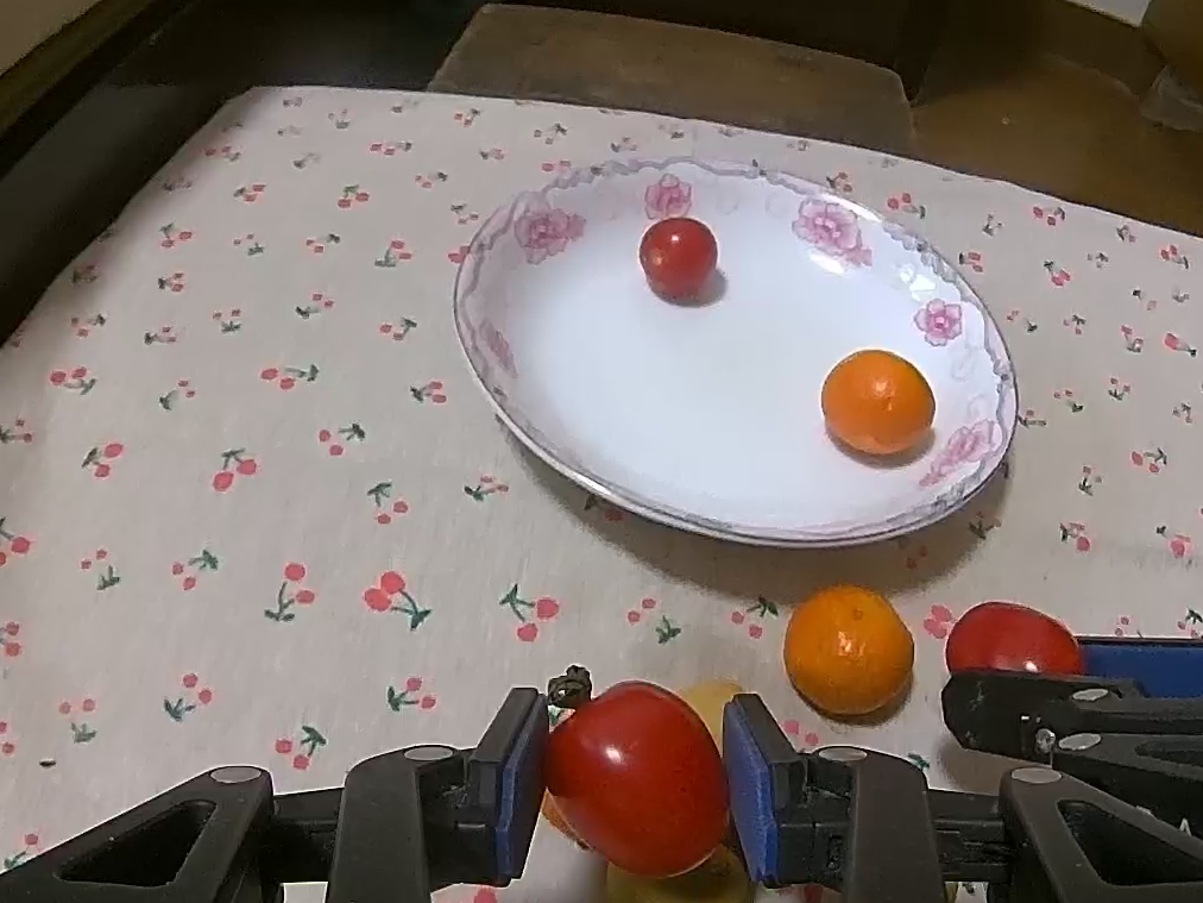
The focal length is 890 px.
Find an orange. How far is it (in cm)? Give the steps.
Location: (875, 402)
Edges: (877, 350), (877, 465)
Size in pixels = 465 - 350 = 115 px
Actual size ~ 3.6 cm
Distance from the camera = focal length * actual size / size in pixels = 890 * 3.6 / 115 = 27.9 cm
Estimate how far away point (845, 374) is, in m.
0.268
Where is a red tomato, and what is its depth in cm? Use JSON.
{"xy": [640, 777], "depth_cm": 13.7}
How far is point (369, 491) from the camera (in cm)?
25.3
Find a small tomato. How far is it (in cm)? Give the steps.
Location: (679, 255)
Edges: (678, 217), (678, 305)
Size in pixels = 305 - 217 = 88 px
Actual size ~ 3.2 cm
Distance from the camera = focal length * actual size / size in pixels = 890 * 3.2 / 88 = 32.4 cm
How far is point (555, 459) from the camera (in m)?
0.227
